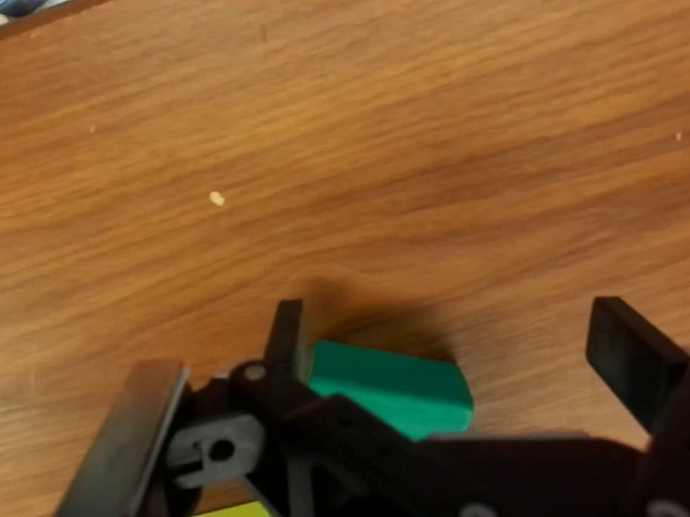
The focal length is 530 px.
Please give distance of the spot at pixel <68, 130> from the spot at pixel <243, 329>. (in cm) about 9.6 cm
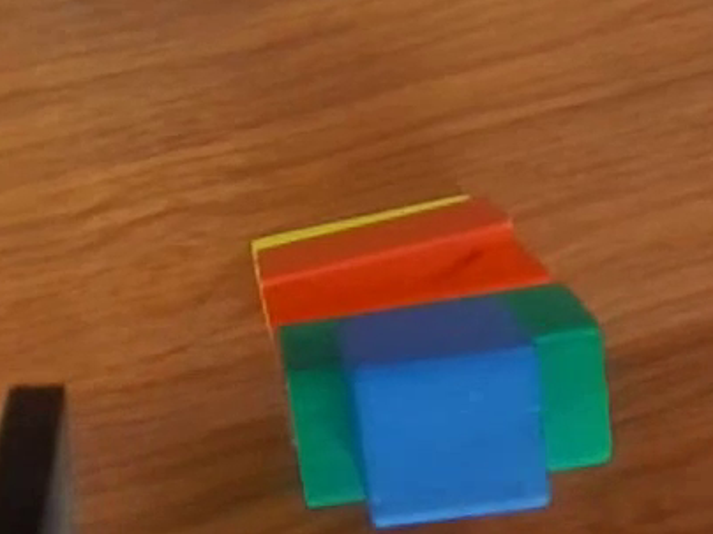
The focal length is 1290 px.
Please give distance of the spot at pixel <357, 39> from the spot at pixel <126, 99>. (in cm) about 6.4 cm
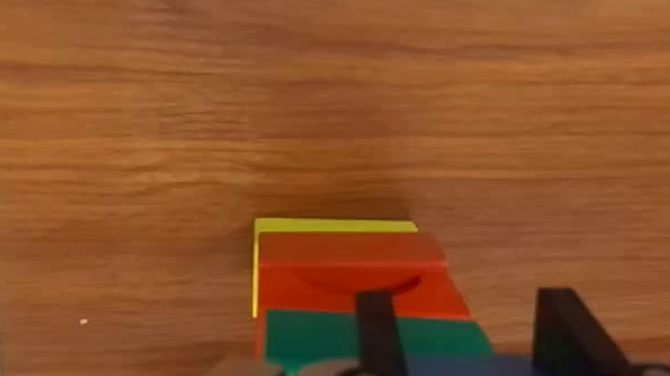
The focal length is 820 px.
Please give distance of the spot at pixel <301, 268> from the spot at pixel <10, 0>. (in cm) about 13.6 cm
